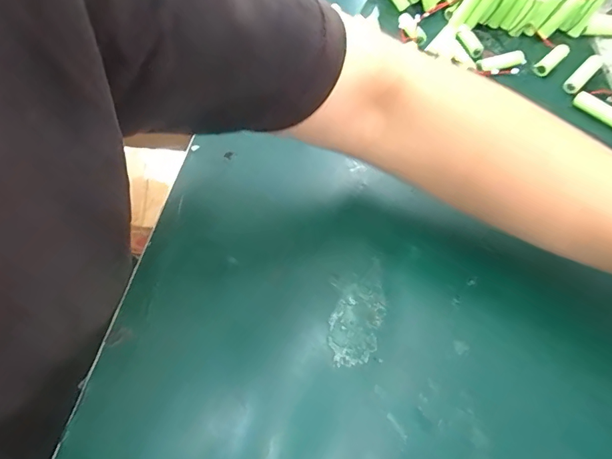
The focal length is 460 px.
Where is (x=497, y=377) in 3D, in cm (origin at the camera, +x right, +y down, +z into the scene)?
(11.8, 9.1, 28.3)

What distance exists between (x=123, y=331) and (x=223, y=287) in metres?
0.069

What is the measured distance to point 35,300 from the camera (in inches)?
10.19

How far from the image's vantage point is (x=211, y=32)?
21.5 centimetres

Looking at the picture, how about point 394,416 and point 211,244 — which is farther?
point 211,244

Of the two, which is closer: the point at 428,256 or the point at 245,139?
the point at 428,256

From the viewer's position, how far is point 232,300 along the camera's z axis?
0.311 m

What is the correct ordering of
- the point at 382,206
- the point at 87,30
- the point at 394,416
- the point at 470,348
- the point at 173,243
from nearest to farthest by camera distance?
the point at 87,30, the point at 394,416, the point at 470,348, the point at 173,243, the point at 382,206

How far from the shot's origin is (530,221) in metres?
0.285

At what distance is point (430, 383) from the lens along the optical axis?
280 millimetres

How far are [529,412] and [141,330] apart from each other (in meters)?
0.241

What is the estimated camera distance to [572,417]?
0.271 meters

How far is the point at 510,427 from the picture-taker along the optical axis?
264mm

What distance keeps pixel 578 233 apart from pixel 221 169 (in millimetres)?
263

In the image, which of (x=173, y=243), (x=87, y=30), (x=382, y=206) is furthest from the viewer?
(x=382, y=206)

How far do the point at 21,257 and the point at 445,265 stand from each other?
0.878ft

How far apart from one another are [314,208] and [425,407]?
16.8 cm

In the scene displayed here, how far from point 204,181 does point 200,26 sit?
0.174m

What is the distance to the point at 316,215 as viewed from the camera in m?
0.363

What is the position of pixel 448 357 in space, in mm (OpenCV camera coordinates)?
(90, 81, 291)

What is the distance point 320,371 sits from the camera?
281 millimetres

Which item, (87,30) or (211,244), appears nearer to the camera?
(87,30)

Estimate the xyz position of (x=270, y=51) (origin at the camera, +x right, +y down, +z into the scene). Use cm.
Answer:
(-1.7, -8.7, 22.5)
